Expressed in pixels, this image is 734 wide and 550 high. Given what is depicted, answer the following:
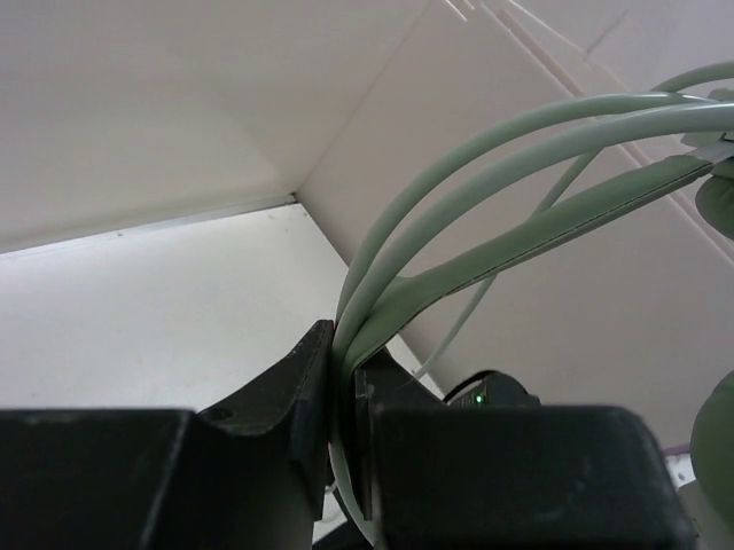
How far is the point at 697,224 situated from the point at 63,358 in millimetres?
906

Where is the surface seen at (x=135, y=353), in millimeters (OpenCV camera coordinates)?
(-333, 102, 633)

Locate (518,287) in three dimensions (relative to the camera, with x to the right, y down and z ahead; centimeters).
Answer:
(27.8, 1.0, 83.7)

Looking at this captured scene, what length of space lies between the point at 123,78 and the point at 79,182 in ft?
0.57

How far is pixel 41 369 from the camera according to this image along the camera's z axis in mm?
555

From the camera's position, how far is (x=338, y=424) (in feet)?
0.38

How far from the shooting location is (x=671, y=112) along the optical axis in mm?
97

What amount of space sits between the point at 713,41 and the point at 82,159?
1.04 meters

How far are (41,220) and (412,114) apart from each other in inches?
25.34

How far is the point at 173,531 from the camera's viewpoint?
0.100 ft

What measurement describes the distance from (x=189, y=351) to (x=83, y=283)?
0.18 metres

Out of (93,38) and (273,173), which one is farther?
(273,173)

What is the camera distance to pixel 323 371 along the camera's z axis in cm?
10.3

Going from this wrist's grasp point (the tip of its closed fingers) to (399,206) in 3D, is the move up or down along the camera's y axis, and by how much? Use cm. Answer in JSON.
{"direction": "up", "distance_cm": 4.0}

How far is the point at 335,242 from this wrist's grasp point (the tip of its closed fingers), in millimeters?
915

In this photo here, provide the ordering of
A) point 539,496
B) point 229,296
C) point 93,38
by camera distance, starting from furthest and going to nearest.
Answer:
point 229,296, point 93,38, point 539,496

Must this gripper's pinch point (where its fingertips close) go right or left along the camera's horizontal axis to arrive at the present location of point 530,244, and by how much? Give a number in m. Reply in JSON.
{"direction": "right", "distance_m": 0.044}

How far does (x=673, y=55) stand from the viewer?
81.9 centimetres

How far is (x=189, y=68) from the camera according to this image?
56.3 cm

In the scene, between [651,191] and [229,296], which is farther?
[229,296]

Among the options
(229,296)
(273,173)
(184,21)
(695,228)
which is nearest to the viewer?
(184,21)

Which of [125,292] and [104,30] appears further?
[125,292]

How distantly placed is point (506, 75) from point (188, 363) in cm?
69.8

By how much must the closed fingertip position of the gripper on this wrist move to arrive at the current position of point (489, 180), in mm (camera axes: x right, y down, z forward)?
(34, -40, -43)

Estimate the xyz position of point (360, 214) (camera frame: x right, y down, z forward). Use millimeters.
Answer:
(-21, -150, 1011)

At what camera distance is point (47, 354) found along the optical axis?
0.57m

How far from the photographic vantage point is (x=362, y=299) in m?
0.11
